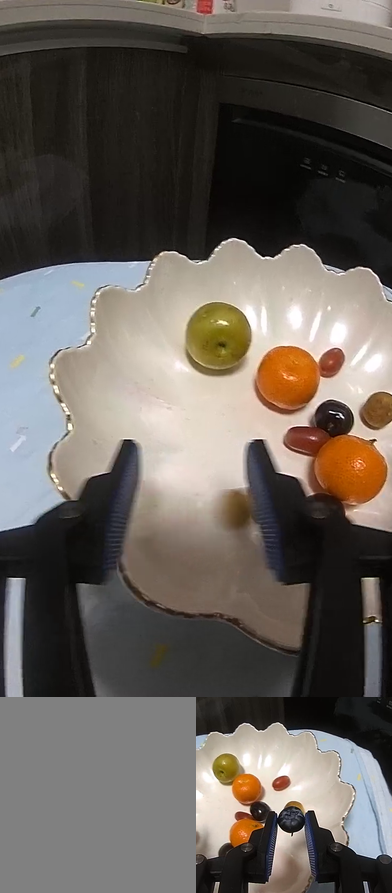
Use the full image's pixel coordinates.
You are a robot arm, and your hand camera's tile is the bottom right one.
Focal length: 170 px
* **object width the blueberry at pixel (291, 819):** 2 cm.
